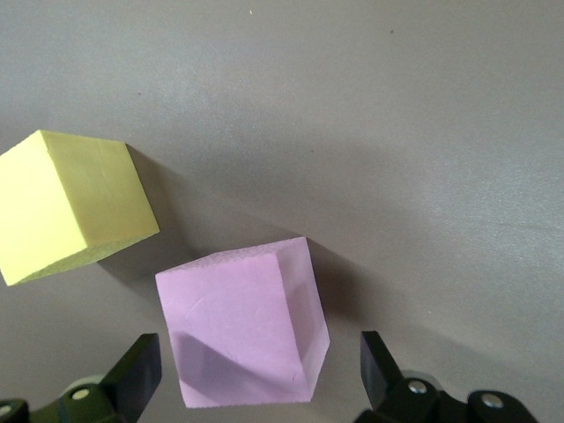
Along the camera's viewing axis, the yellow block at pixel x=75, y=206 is 0.164 m out.
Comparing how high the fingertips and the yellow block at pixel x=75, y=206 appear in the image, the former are lower.
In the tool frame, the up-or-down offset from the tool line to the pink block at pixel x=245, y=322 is 0.017 m up.
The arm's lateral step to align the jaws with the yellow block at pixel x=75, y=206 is 0.090 m left.
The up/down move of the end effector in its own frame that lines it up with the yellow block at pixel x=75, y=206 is 0.062 m up.
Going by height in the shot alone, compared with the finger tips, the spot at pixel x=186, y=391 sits lower.
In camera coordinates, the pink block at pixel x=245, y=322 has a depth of 0.142 m.
